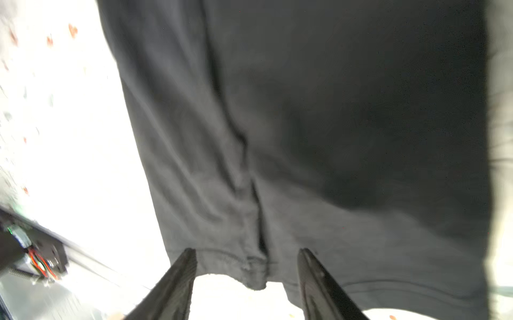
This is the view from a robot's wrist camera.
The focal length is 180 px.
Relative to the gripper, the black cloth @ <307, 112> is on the right.
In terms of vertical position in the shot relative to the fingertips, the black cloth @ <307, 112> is further up.
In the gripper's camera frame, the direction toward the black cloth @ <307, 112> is up.
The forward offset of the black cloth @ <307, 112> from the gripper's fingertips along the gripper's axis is 5.1cm.
